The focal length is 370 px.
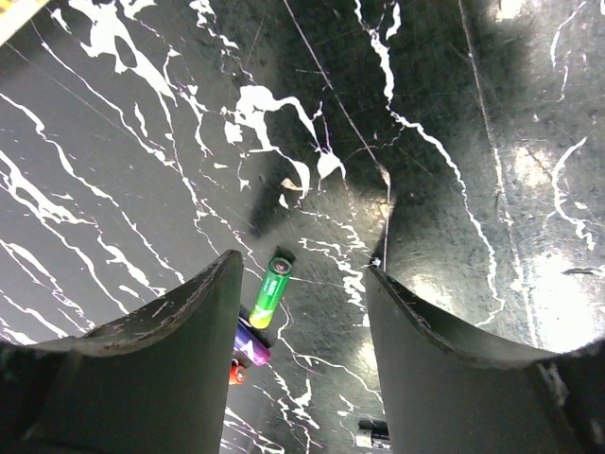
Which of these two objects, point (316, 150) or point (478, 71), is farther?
point (316, 150)

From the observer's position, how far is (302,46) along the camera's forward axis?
10.3 cm

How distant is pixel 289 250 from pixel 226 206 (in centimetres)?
3.1

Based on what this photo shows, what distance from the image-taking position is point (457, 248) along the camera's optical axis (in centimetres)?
13.2

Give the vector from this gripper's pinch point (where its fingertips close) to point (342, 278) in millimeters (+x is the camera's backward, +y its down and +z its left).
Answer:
(-7, 1, -17)

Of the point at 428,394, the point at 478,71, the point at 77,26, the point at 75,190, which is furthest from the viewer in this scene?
the point at 75,190

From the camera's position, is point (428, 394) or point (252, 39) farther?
point (252, 39)

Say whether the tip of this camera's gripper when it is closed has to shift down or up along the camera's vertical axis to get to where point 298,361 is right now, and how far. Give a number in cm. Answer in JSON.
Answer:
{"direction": "down", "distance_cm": 5.4}

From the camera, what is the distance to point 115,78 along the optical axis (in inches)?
4.89

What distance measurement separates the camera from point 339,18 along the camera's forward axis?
0.10m

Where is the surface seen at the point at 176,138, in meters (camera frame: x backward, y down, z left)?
(-0.133, -0.033, 0.047)

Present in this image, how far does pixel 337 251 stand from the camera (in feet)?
0.48

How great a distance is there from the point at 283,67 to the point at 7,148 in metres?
0.14

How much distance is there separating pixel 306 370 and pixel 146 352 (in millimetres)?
161

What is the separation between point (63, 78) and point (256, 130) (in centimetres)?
7.3

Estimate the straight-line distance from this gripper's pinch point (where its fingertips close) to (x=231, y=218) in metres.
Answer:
0.04

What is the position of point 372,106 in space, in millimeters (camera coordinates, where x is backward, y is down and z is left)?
(-108, -36, -20)

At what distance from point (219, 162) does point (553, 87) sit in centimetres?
10.4

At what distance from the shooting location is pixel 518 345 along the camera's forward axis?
0.07 m

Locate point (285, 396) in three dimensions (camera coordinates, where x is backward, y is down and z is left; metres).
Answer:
(-0.240, 0.108, 0.014)

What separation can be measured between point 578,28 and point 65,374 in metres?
0.12

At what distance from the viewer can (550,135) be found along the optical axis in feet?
0.33

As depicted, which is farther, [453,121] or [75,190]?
[75,190]

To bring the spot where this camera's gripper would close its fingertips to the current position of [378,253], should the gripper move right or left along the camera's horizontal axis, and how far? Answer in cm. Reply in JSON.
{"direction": "right", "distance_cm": 3.0}

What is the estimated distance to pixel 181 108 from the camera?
4.92 inches

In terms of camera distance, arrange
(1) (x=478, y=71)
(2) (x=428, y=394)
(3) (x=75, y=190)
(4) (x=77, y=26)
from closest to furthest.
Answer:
(2) (x=428, y=394) → (1) (x=478, y=71) → (4) (x=77, y=26) → (3) (x=75, y=190)

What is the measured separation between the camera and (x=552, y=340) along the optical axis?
0.15 meters
